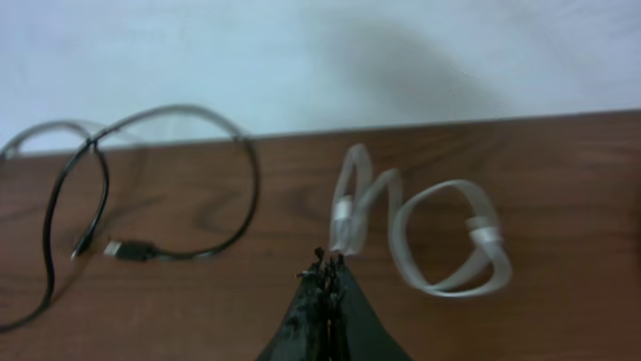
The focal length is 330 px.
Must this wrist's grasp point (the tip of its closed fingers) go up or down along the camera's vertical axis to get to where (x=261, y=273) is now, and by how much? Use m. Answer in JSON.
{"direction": "down", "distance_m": 0.052}

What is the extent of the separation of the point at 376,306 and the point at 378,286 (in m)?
0.017

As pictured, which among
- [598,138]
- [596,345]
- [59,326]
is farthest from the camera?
[598,138]

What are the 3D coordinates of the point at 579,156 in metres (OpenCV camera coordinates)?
(0.279, -0.024, 0.343)

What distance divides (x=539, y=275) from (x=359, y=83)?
0.776ft

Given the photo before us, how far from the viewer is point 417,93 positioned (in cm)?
31.0

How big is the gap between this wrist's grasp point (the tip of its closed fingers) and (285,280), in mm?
211

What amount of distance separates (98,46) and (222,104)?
0.103 metres

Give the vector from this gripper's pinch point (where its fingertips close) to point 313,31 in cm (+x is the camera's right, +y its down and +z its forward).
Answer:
(-0.3, -14.6, 14.9)

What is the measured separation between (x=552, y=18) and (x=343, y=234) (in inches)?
9.61

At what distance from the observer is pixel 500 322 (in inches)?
10.74

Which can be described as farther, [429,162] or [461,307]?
[429,162]

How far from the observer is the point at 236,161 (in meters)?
0.353

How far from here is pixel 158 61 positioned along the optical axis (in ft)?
0.847

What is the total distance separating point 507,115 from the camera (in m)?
0.352

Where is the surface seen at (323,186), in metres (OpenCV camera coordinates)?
(0.006, 0.007, 0.337)

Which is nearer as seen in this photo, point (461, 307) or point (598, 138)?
point (461, 307)

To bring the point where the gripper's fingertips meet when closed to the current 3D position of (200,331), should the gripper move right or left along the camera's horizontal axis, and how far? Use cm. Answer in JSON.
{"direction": "left", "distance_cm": 10.1}

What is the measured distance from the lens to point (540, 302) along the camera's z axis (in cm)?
27.9

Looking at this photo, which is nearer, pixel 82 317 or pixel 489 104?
pixel 82 317

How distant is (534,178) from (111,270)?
429 mm

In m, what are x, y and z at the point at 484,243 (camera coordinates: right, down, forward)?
(0.156, 0.060, 0.303)

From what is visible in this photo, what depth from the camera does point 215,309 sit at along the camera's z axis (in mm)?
286

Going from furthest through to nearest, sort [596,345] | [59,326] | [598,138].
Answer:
[598,138] → [59,326] → [596,345]

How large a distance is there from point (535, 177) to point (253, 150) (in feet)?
0.977

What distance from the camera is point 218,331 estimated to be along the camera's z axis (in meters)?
0.278

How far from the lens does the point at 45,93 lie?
10.96 inches
